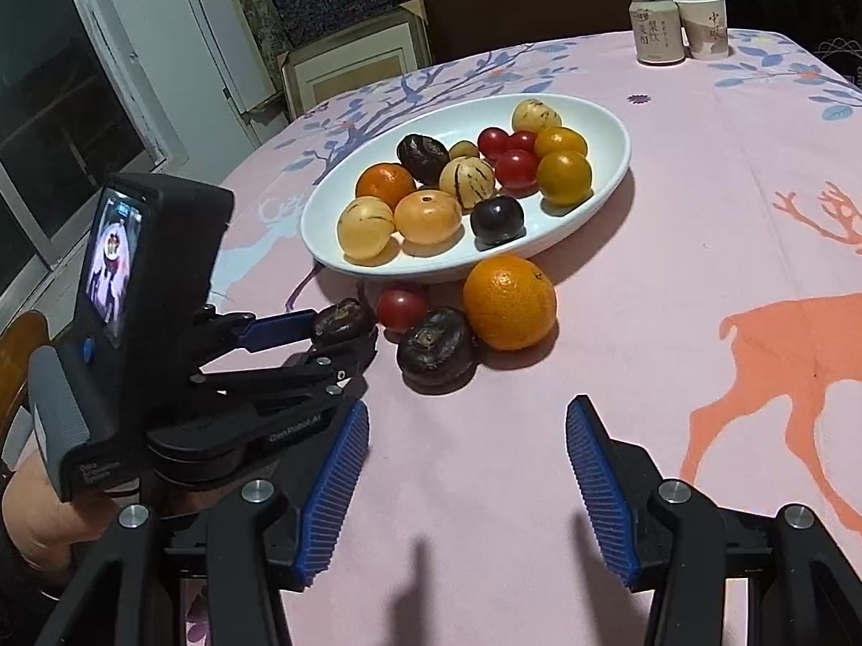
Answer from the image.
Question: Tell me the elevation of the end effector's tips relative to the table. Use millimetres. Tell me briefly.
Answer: The tool tip's height over the table is 64 mm.

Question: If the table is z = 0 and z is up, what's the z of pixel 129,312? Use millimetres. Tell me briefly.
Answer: Pixel 129,312 is 130 mm above the table.

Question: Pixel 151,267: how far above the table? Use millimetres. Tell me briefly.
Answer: Measured up from the table, pixel 151,267 is at 135 mm.

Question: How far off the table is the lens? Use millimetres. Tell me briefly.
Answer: The lens's height over the table is 174 mm.

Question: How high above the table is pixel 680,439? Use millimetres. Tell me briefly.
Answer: Measured up from the table, pixel 680,439 is at 0 mm.

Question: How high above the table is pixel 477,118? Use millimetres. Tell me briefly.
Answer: Relative to the table, the height of pixel 477,118 is 22 mm.

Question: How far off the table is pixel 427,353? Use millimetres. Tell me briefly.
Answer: Relative to the table, the height of pixel 427,353 is 17 mm.

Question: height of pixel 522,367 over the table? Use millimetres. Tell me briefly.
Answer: Measured up from the table, pixel 522,367 is at 0 mm.

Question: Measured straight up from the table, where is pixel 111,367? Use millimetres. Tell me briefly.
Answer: Relative to the table, the height of pixel 111,367 is 121 mm.

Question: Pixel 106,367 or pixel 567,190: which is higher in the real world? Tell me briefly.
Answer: The one that's higher is pixel 106,367.

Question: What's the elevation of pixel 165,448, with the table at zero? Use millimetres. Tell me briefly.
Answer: Pixel 165,448 is 92 mm above the table.

